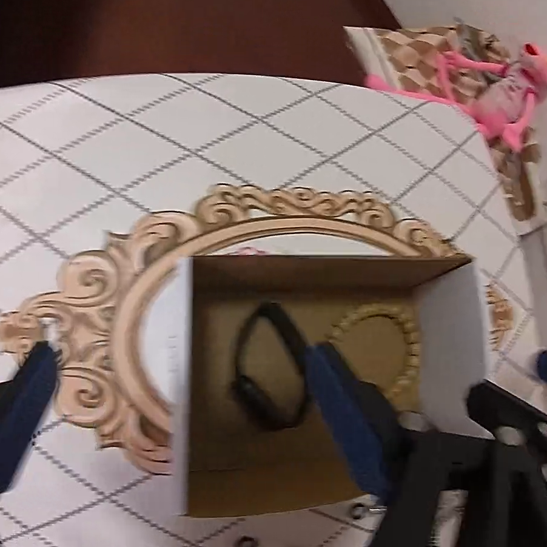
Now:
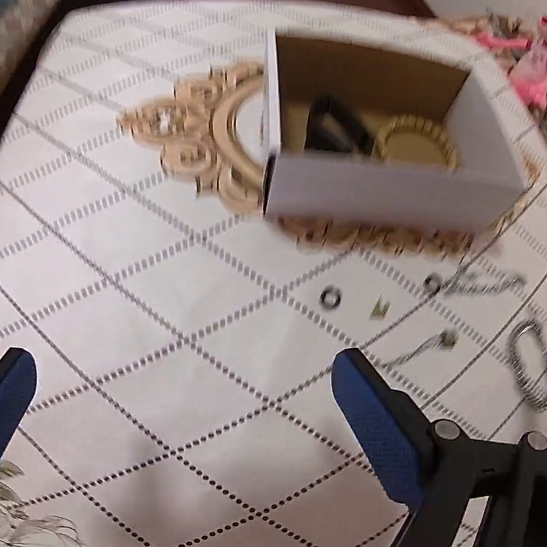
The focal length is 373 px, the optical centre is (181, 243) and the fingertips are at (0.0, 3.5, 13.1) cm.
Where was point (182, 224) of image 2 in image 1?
[86, 482]
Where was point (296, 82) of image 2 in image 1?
[224, 278]
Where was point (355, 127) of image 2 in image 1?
[299, 344]
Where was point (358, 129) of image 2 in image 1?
[300, 352]
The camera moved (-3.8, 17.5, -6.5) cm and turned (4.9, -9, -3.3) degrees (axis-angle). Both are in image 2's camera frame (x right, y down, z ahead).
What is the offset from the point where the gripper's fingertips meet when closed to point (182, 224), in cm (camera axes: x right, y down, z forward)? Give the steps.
Match in image 1: (86, 482)
Lens distortion: too large to triangulate
Depth by eye ≈ 25.2 cm
Right of the camera = (x - centre x) * depth / focal length = (182 - 181) * 25.2 / 373 = 0.1 cm
Down from the camera = (y - centre y) * depth / focal length = (224 - 243) * 25.2 / 373 = -1.3 cm
Offset = (right, down, depth) - fingertips = (0.1, -1.3, 25.2) - (0.0, 3.5, 13.1) = (0.1, -4.8, 12.1) cm
Between the fingers? no
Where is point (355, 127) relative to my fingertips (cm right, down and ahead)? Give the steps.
Match in image 1: (299, 344)
Lens distortion: too large to triangulate
Depth by eye ≈ 25.4 cm
Right of the camera ≈ 13.3 cm
Down from the camera ≈ -9.0 cm
Offset = (right, down, depth) - fingertips = (13.3, -9.0, 25.4) - (0.0, 3.5, 13.1) = (13.3, -12.5, 12.3) cm
Between the fingers? no
